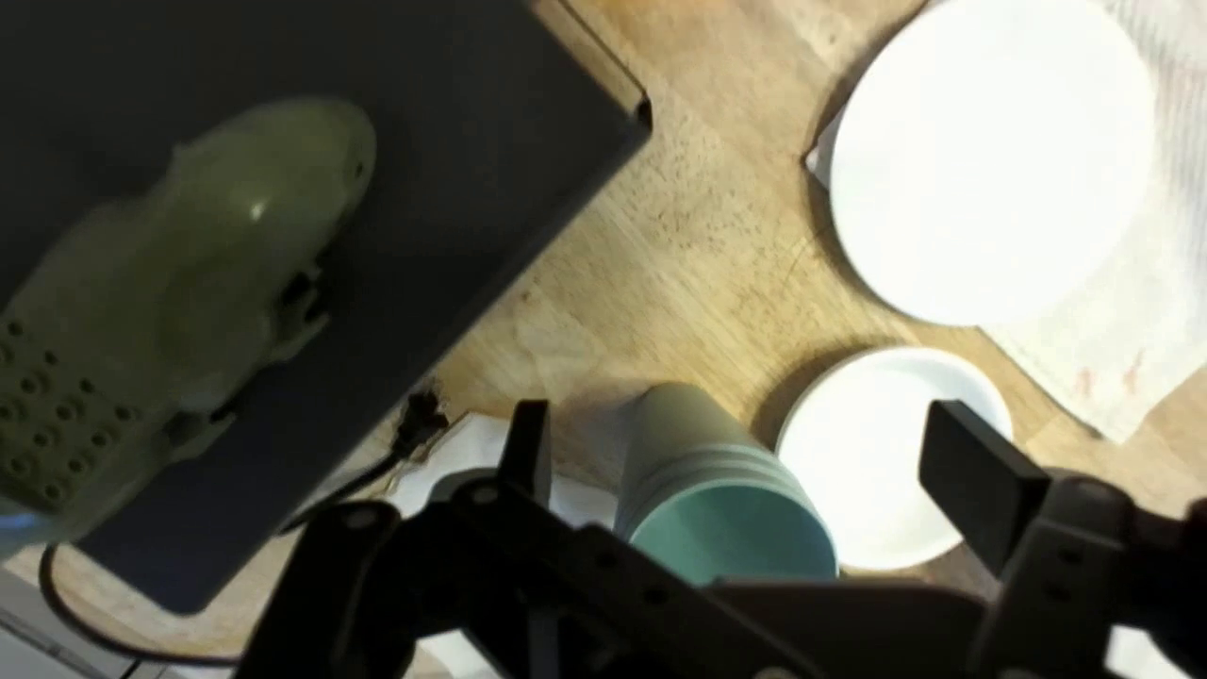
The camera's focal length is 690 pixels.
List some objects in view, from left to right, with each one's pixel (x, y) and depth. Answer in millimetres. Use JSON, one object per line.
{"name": "green crocodile toy", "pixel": [123, 353], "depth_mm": 137}
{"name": "black cable", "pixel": [421, 419], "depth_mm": 408}
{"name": "white cloth", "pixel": [476, 440], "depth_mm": 417}
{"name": "white plate", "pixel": [852, 439], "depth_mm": 413}
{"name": "white plate", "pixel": [994, 154], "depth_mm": 379}
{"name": "white cloth", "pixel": [1111, 350], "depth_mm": 417}

